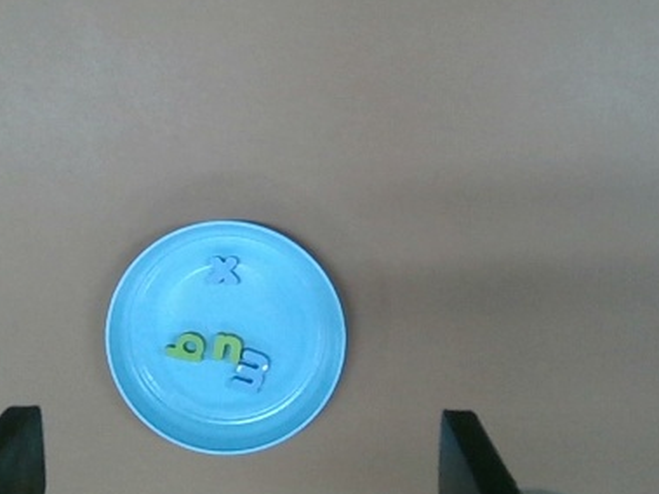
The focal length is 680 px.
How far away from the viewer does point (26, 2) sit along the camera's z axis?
53.1 centimetres

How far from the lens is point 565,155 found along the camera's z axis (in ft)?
1.91

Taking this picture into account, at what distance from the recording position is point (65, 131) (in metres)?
0.55

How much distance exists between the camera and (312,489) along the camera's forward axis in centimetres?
61.4

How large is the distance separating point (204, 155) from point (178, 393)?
0.21m

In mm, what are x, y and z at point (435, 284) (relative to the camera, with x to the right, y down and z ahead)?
(90, 31, 592)

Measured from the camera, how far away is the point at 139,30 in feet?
1.78

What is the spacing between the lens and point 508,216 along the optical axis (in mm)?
588

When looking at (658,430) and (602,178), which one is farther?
(658,430)

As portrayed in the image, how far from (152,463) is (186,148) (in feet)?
0.92

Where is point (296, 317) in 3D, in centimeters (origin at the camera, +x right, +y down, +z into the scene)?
(-2.9, 5.9, 58.4)

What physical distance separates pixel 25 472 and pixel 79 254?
45.3 centimetres

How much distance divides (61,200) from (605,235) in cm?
46.8

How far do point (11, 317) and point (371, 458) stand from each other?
33.8 centimetres

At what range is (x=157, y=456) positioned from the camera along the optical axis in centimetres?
60.0

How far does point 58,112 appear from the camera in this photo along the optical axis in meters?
0.55

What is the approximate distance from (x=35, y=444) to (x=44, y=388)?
1.583 ft

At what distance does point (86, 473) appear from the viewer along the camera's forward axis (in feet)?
1.96

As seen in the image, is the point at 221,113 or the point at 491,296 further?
the point at 491,296

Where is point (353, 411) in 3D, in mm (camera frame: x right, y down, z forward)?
(20, 143, 605)
